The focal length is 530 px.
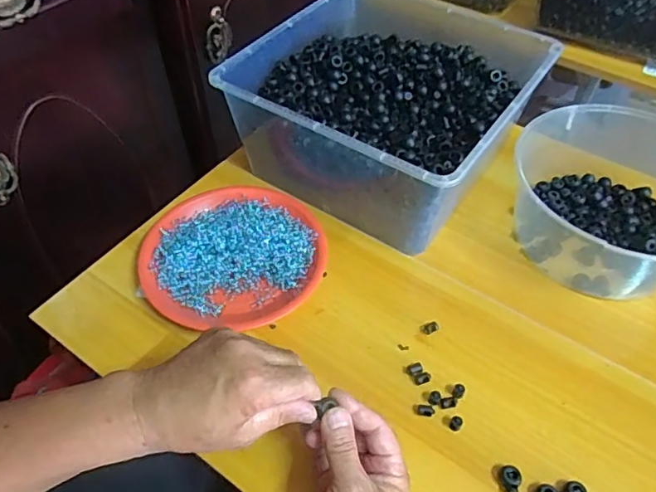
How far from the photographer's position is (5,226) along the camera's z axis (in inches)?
29.31

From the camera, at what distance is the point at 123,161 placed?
78.2cm

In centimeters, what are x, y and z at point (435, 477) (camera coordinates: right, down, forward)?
(9.2, 19.7, 45.3)

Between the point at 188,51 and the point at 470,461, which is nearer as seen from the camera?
the point at 470,461

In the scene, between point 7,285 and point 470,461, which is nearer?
point 470,461

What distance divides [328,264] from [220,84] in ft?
0.749

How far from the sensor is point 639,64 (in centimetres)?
88.2

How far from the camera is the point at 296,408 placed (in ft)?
1.259

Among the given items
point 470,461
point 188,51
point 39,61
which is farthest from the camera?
point 188,51

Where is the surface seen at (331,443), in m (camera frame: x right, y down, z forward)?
(0.002, 0.145, 0.389)

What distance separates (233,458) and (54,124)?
0.508 meters

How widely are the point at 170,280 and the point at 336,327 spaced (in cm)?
18.2

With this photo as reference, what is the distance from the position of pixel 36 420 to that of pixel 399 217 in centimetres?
36.6

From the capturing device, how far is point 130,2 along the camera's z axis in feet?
2.194

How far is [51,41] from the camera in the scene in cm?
61.4

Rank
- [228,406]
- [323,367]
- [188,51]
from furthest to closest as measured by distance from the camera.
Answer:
[188,51]
[323,367]
[228,406]

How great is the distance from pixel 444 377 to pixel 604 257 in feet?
0.818

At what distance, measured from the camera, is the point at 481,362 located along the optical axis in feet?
1.699

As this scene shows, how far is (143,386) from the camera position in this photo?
36.0 cm

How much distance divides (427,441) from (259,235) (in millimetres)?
269

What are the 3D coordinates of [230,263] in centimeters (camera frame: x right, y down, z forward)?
(-10.5, 1.9, 57.3)

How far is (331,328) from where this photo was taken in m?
0.545

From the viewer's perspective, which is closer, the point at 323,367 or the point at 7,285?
the point at 323,367
